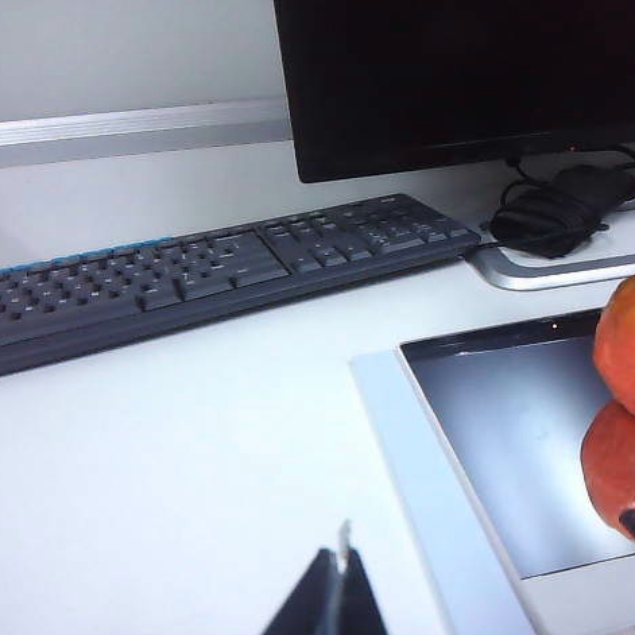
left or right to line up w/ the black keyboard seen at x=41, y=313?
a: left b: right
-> a
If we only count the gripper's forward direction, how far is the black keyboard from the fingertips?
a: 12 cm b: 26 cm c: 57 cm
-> b
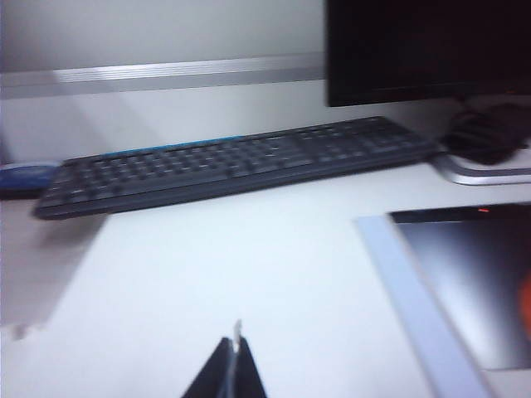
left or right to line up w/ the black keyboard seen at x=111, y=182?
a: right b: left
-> b
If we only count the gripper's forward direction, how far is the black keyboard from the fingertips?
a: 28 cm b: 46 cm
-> a
